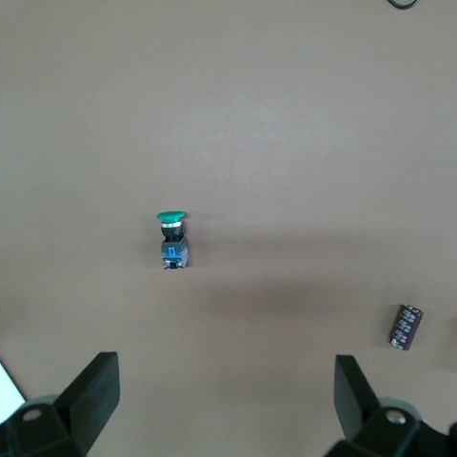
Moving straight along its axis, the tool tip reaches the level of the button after 35.3 cm.
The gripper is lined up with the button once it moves 9.8 cm left and 0.3 cm up.
